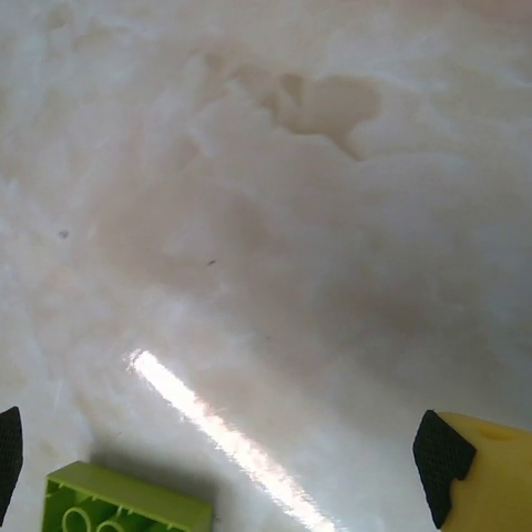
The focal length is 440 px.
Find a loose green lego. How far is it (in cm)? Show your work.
Pixel: (125, 504)
Opposite edges: (44, 496), (194, 496)
Apparent span = 194 − 44 = 150 px
Actual span ≈ 5.8 cm
Distance = focal length × actual span / apparent span = 440 × 5.8 / 150 = 17.0 cm
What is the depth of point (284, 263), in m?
0.162
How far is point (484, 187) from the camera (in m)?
0.138
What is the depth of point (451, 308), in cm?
13.9
